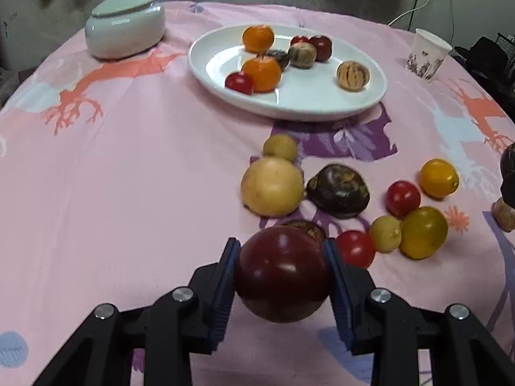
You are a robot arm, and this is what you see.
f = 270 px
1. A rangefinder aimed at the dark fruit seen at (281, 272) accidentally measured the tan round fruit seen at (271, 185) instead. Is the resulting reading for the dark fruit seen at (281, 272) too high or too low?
too high
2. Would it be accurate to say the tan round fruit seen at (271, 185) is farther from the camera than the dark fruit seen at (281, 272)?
yes
